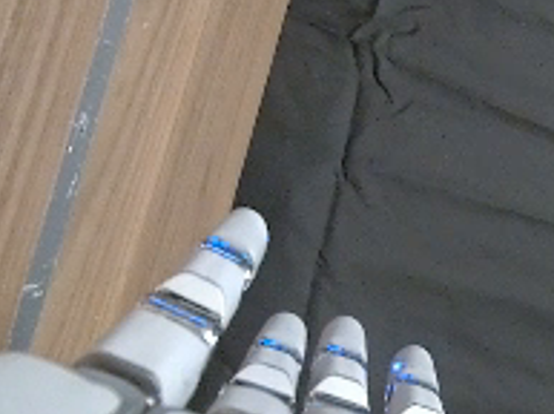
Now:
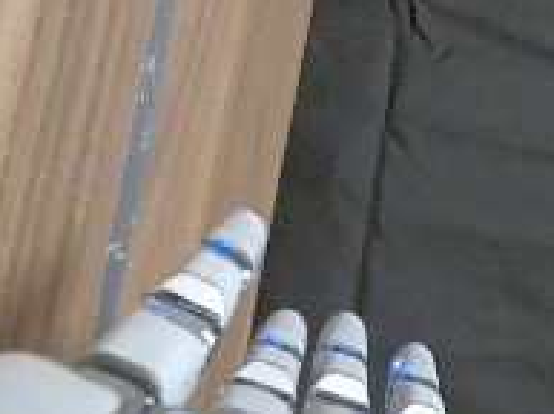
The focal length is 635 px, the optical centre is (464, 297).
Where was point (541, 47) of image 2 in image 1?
[497, 107]
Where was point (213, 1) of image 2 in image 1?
[157, 59]
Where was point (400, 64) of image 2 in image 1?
[359, 114]
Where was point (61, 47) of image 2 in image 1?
out of view
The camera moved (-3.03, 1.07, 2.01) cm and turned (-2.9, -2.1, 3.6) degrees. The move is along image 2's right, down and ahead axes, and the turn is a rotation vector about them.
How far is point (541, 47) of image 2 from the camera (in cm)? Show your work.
Same point in image 1: (497, 107)
Lens distortion: small, but non-square pixels can throw off triangulation
Depth ≈ 63.3 cm
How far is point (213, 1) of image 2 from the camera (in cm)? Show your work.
Same point in image 1: (157, 59)
Lens distortion: small, but non-square pixels can throw off triangulation
Depth ≈ 27.9 cm
